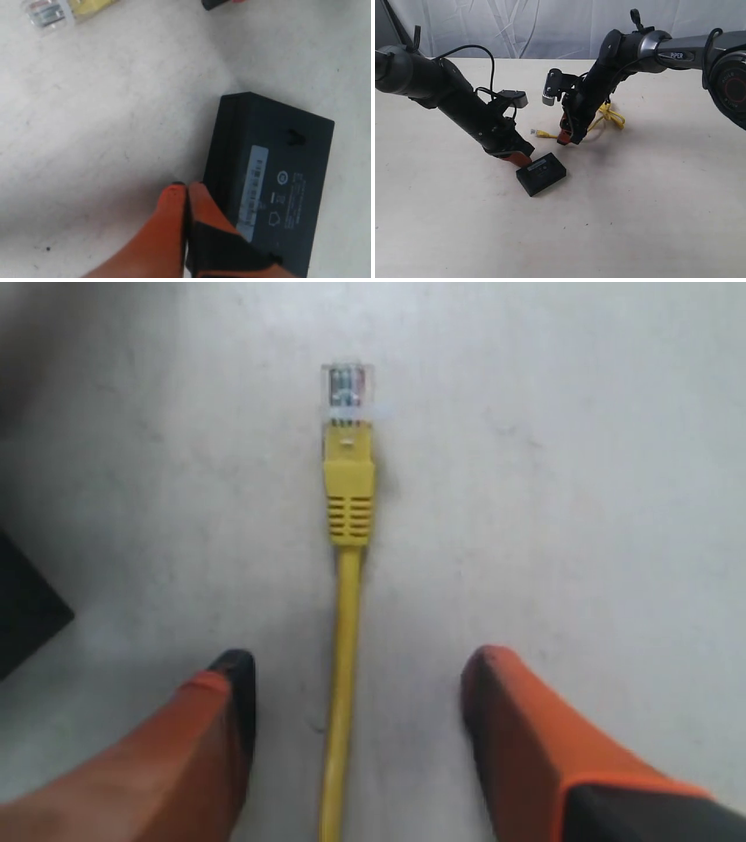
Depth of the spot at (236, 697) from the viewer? 0.101 meters
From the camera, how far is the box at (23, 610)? 0.120 meters
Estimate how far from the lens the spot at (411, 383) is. 0.138 meters
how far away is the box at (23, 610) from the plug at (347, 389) 0.082 meters
